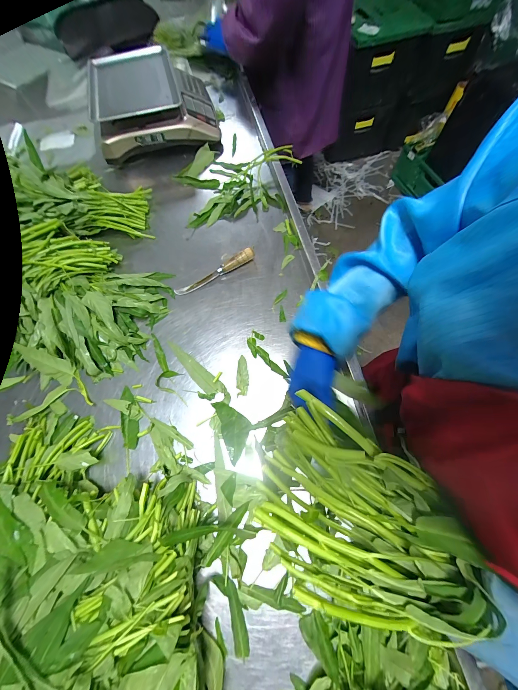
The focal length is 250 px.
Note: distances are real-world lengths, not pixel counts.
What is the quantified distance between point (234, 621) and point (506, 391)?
0.48 meters

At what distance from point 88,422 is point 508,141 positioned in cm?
68.0

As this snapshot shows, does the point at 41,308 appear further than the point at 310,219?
No

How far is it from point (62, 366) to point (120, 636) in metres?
0.44

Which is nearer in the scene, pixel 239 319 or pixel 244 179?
pixel 239 319

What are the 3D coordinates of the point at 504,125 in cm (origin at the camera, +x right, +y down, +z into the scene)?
(19.8, -17.7, 20.6)

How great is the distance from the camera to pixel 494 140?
0.21 meters

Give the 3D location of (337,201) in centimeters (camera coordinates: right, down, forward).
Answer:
(50.7, -92.8, 165.0)

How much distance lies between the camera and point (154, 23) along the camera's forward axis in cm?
84.1

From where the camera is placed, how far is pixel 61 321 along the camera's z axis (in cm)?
52.9

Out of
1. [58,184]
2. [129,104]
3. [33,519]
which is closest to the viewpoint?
[33,519]

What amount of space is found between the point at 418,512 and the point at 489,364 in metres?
0.15

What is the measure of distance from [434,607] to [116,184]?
3.428 ft

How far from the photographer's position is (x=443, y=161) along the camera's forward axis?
140.7 centimetres

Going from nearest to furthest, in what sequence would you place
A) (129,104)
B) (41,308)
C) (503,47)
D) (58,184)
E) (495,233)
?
1. (495,233)
2. (41,308)
3. (58,184)
4. (129,104)
5. (503,47)

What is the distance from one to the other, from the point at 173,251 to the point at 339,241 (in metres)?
1.23

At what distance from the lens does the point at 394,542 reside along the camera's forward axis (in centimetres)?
23.4

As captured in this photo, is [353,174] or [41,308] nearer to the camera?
[41,308]

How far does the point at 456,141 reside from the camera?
1312 millimetres

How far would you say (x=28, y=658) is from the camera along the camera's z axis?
27.5 centimetres

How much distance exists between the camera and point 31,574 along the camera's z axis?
0.33 meters

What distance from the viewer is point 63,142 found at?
2.540ft

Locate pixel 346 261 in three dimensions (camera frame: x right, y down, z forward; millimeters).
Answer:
(120, -114, 350)
